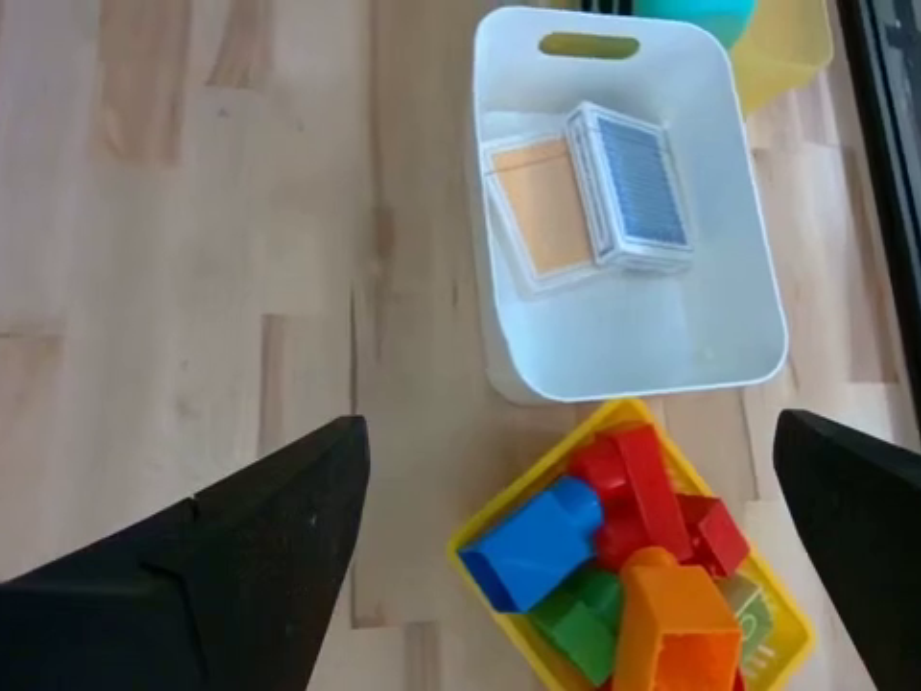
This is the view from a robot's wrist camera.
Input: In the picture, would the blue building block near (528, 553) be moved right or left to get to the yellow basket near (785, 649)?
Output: Right.
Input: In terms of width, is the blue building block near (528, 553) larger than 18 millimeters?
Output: Yep.
